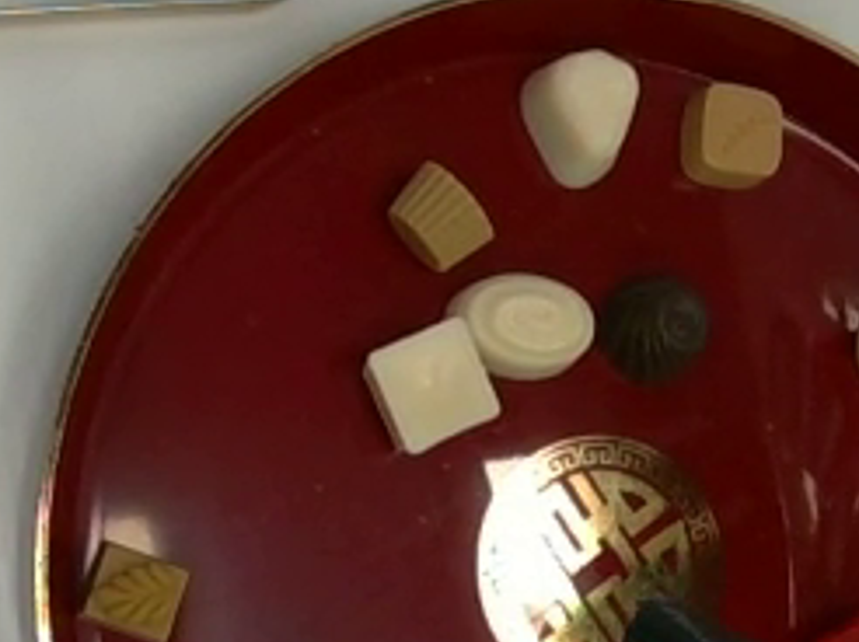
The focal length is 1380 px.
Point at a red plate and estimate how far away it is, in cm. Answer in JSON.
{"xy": [225, 448], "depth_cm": 34.5}
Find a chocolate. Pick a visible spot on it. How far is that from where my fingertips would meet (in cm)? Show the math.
Where the fingertips would meet: at (202, 639), depth ≈ 14.9 cm
Chocolate: at (654, 315), depth ≈ 36.0 cm
Forward = object depth - fingertip depth = 36.0 - 14.9 = 21.1 cm
Right of the fingertips ≈ 11.4 cm
Down from the fingertips ≈ -5.9 cm
Distance = sqrt(forward^2 + right^2 + down^2) = sqrt(21.1^2 + 11.4^2 + (-5.9)^2) = 24.7 cm
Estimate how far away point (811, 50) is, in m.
0.361
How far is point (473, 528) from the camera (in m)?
0.356
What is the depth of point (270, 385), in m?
0.348
